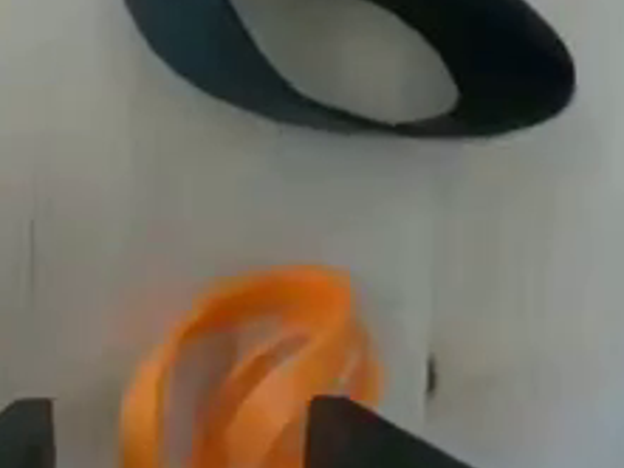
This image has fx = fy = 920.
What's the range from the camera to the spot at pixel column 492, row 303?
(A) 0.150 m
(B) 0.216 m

(A)

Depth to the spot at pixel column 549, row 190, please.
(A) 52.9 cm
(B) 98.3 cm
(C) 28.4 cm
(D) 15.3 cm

(D)

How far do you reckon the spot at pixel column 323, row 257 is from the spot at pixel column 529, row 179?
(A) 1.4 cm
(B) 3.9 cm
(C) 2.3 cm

(B)

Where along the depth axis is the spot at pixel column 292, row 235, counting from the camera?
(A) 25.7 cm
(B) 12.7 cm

(B)

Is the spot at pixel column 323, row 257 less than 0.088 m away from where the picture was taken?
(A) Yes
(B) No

(B)

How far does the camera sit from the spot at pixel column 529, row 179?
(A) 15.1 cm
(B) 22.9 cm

(A)

